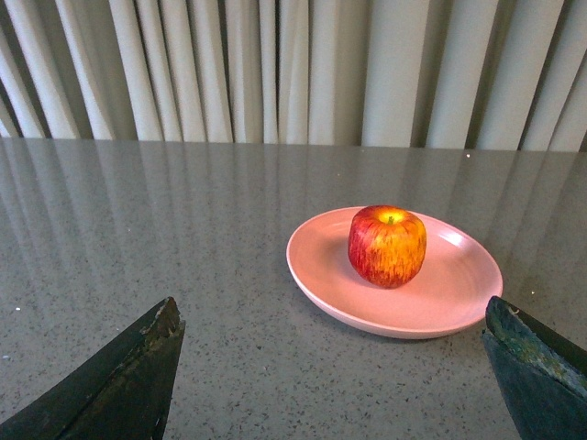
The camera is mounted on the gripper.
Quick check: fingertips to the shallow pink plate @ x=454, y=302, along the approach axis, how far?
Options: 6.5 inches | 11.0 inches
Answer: 6.5 inches
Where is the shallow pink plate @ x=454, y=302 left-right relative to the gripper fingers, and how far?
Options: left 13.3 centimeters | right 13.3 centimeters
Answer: right 13.3 centimeters
